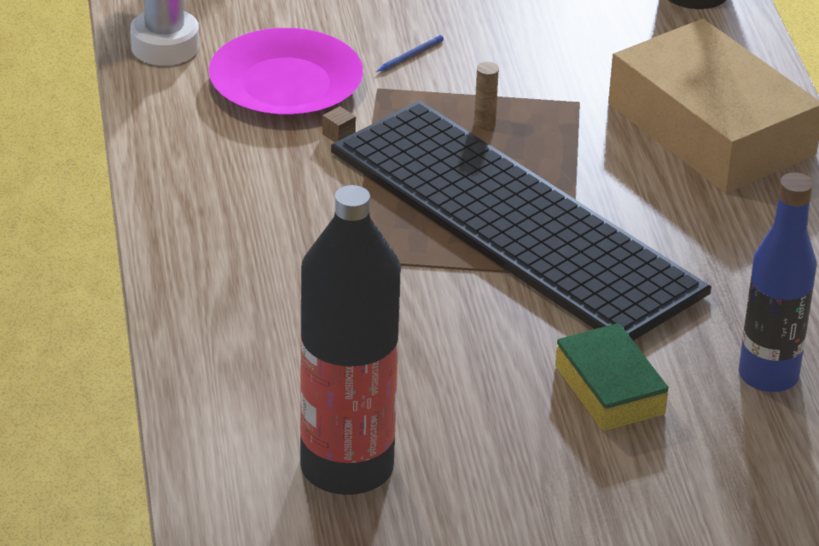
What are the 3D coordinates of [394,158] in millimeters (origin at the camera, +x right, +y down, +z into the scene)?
(-16, -122, 2853)

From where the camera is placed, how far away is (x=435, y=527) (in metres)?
2.436

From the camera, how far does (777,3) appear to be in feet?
15.992

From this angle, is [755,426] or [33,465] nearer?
[755,426]

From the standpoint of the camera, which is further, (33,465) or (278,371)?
(33,465)

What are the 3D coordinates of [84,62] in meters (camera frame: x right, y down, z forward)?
(-0.565, -0.366, 4.658)

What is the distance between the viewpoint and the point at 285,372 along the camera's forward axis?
8.534ft

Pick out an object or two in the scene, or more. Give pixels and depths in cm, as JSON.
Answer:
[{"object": "pen", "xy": [411, 53], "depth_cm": 303.6}, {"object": "sponge", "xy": [611, 376], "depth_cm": 255.6}]

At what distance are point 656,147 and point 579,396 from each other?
438 millimetres

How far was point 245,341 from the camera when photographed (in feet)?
8.648

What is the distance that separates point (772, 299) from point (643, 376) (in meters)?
0.143

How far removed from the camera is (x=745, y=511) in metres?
2.465

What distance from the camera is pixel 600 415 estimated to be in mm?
2540

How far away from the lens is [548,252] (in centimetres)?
273.2

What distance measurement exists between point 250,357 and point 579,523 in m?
0.384

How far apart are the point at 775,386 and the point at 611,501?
233 millimetres

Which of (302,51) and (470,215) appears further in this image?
(302,51)

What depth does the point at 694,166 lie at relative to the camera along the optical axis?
2882 millimetres
